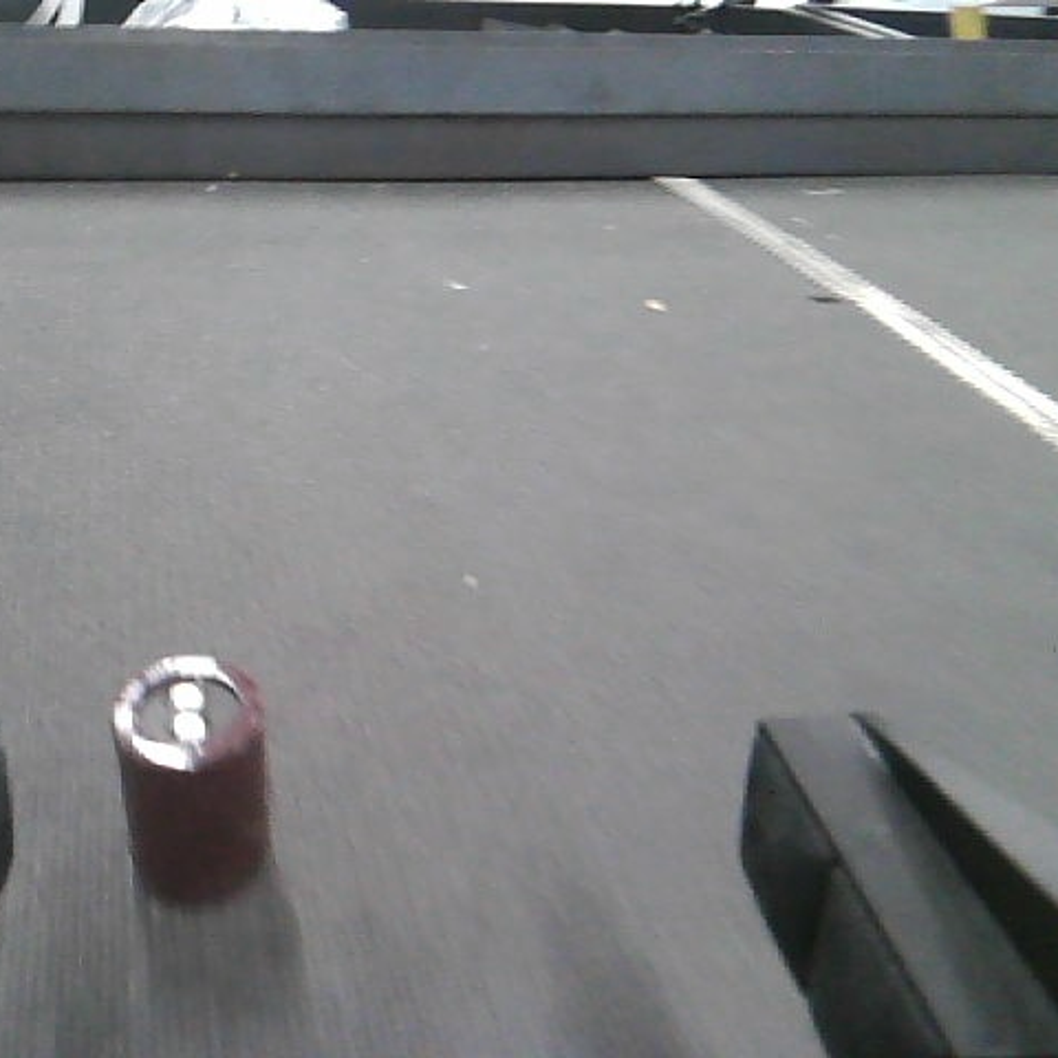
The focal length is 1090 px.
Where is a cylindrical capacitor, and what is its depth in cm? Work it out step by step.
Position in the image: (188, 721)
Endpoints: (181, 658), (208, 899)
Size in pixels = √((208 - 181)² + (899 - 658)²) = 243 px
Real size ≈ 4.9 cm
Depth = focal length · real size / size in pixels = 1090 · 4.9 / 243 = 22.0 cm
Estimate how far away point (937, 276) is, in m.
0.613
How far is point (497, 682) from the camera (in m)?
0.296
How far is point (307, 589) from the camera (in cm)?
32.8
